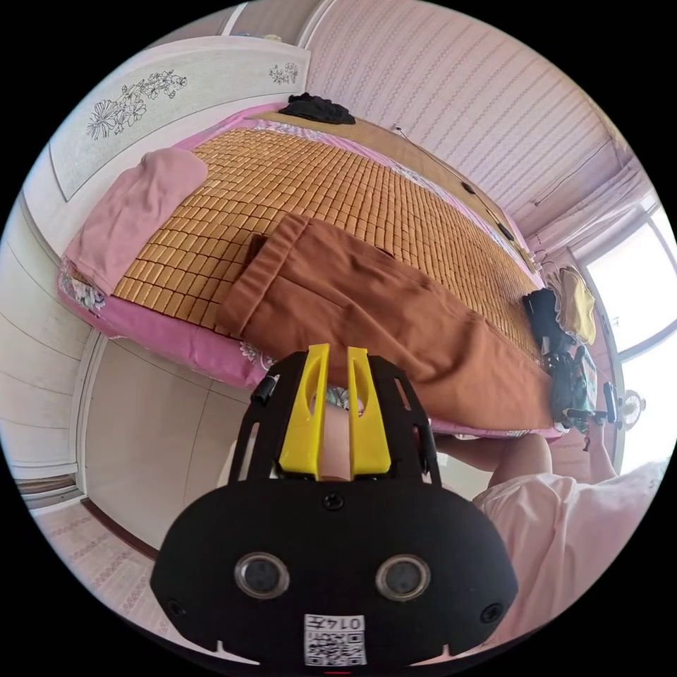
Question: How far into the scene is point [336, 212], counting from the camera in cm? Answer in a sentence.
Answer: Point [336, 212] appears at a camera distance of 43 cm.

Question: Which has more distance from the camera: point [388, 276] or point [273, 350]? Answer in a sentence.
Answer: In terms of distance to the camera, between point [273, 350] and point [388, 276] the larger belongs to point [388, 276].

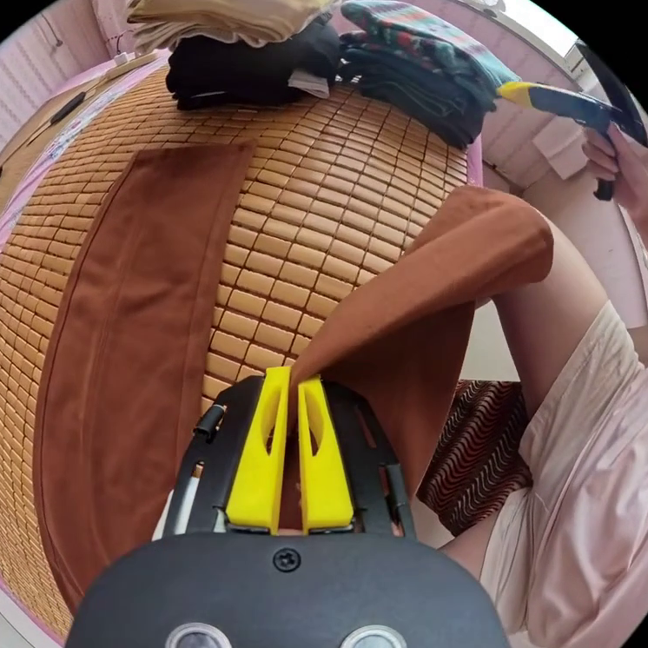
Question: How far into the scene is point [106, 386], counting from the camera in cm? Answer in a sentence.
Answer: Point [106, 386] appears at a camera distance of 23 cm.

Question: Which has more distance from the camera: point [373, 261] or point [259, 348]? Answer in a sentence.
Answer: In terms of distance to the camera, between point [259, 348] and point [373, 261] the larger belongs to point [373, 261].

